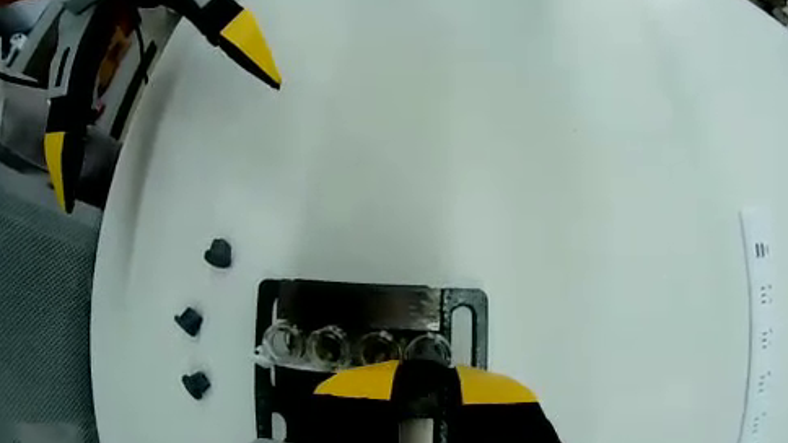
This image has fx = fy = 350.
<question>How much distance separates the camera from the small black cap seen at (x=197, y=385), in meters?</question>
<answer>0.166 m.</answer>
